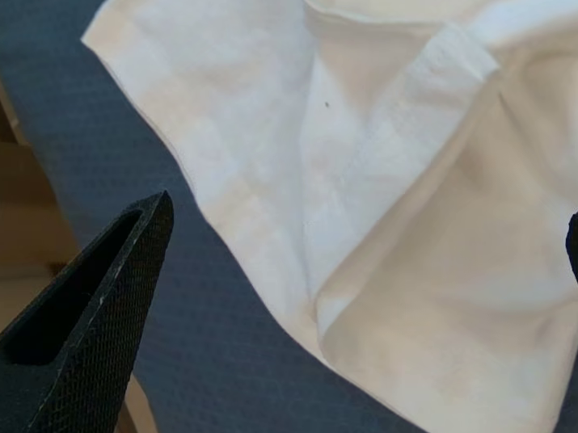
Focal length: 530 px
Input: Straight-line distance, point (101, 250) to point (454, 330), in millimetres? Return JSON.
Output: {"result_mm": 140}
Input: What's the range from the camera to point (247, 294), in millimetres? Return JSON.
Output: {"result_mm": 236}
Input: Camera distance of point (342, 351), in millimetres? Return JSON.
Output: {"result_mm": 207}
Input: camera-to-point (286, 339) minus camera-to-point (101, 250), in millimetres? Return JSON.
Output: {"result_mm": 122}
Input: For this image, determine the depth of point (10, 296). (Unit: millimetres) Return JSON.
Output: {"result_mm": 971}
Input: Could you tell me how far apart point (10, 296) and point (137, 232) really are, in millimetres? Return JSON.
Output: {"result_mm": 984}
